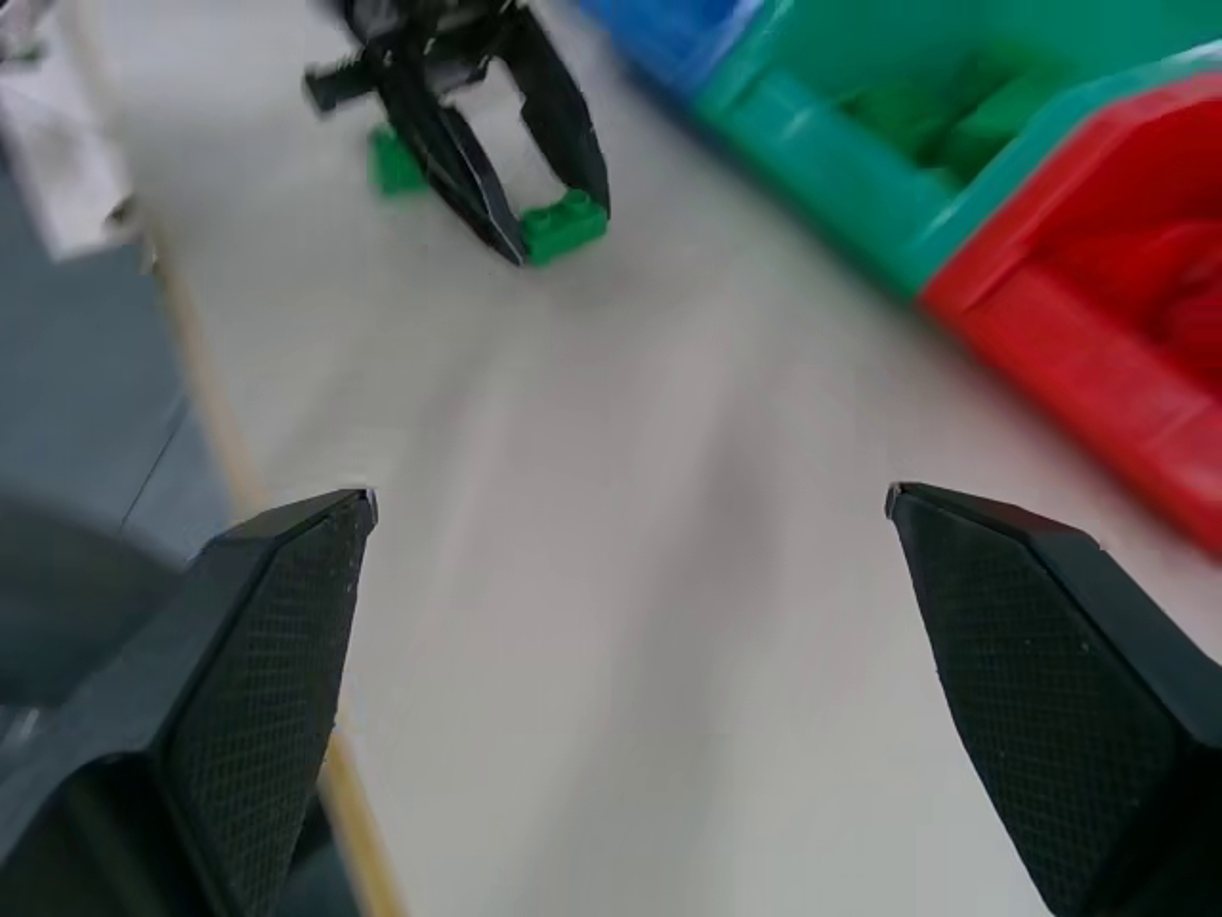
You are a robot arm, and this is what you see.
How wide is the green block near 569,224, for grasping purposes? I need it in centimetres. Number only. 1.7
Guess how far the green block near 569,224 is from the lens. I need it in centimetres. Number only. 26.1
